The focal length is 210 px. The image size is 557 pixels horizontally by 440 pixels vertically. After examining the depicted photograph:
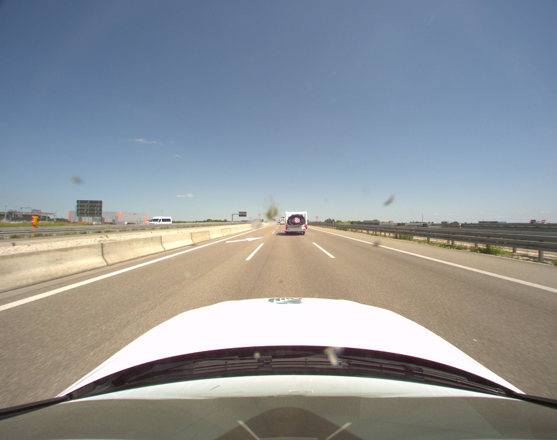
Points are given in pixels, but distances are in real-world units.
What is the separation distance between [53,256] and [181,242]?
7.17 m

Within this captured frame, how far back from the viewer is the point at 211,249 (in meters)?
11.5

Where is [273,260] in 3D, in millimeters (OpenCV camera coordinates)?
(-363, 1586, 8002)

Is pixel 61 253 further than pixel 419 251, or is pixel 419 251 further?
pixel 419 251

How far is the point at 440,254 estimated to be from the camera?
9.19 meters

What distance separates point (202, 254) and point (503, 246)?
1396cm

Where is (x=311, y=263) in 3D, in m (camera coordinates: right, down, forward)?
(1.03, 1.56, 7.41)

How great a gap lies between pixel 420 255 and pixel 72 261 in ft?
40.8

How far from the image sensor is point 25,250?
19.6 ft

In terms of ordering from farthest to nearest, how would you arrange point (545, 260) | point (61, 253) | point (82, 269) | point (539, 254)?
point (539, 254) > point (545, 260) > point (82, 269) > point (61, 253)

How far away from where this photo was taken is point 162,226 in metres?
42.5

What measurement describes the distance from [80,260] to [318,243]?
11.5m

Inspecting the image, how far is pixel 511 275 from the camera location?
559 cm

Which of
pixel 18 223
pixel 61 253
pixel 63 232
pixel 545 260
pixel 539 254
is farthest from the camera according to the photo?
pixel 18 223

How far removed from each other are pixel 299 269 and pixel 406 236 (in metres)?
14.6

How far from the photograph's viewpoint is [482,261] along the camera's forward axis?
7.52m

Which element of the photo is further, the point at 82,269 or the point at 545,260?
the point at 545,260

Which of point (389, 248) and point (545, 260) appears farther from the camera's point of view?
point (389, 248)

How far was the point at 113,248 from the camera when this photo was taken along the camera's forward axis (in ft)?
25.9

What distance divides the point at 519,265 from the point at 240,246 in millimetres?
11861

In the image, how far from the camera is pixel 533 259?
25.7 ft

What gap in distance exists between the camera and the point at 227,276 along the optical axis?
5.72 m

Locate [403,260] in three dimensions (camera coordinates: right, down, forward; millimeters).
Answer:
(4495, 1540, 7728)
